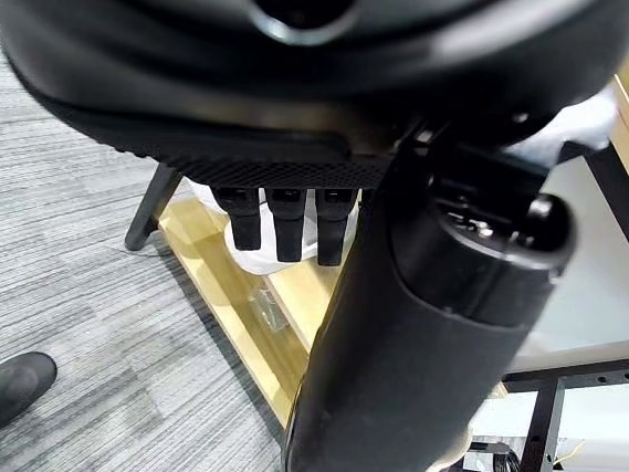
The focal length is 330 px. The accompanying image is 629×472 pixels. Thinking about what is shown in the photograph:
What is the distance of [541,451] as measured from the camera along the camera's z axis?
15.57 inches

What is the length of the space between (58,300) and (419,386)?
644 millimetres

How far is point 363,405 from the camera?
67 millimetres

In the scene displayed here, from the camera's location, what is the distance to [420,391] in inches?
2.44

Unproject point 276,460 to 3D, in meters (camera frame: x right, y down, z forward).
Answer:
(-0.073, 0.438, 0.640)

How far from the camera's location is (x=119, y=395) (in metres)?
0.54

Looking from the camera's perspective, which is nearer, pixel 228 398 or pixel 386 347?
pixel 386 347

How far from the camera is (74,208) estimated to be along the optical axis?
23.25 inches

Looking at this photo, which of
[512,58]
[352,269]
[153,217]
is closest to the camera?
[512,58]

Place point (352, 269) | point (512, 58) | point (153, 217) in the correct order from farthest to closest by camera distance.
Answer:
1. point (153, 217)
2. point (352, 269)
3. point (512, 58)

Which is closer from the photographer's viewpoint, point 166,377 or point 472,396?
point 472,396

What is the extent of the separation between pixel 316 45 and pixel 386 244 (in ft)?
0.10

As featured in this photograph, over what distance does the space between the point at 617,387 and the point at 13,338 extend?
857 mm

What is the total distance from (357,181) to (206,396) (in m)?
0.65

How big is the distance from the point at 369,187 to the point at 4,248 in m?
0.66

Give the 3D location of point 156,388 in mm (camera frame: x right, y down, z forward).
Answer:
(-271, 262, 569)

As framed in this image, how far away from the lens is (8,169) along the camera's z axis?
0.55m

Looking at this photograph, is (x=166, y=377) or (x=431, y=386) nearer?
(x=431, y=386)

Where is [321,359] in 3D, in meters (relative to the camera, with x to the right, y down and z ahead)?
(0.002, 0.028, 0.073)

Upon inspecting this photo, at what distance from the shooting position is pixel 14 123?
581 millimetres

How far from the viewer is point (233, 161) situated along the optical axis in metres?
0.07

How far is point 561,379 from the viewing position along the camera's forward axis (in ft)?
1.58
